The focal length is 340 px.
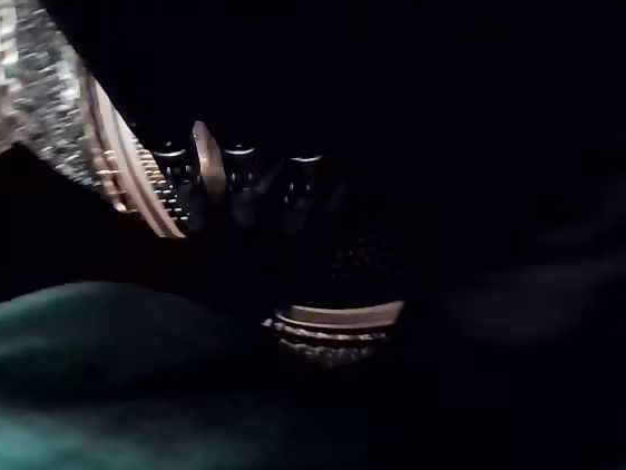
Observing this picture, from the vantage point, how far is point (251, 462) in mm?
48

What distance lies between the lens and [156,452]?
44mm

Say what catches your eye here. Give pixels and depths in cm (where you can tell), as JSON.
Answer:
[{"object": "drum", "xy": [6, 69]}, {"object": "teal garment", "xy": [107, 349], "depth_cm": 5.2}]

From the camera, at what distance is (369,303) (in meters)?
0.080

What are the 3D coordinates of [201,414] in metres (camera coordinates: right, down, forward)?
(-0.018, 0.028, 0.051)

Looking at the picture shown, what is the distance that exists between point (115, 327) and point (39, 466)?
2.1cm

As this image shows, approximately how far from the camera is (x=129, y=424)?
46 mm

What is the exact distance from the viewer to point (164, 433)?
4.7cm

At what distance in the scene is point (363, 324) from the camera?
0.270ft

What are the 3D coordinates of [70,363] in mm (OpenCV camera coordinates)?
(-37, 20, 50)

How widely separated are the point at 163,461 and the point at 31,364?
25 millimetres

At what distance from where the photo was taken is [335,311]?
0.083 metres

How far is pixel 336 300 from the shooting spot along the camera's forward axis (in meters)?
0.083
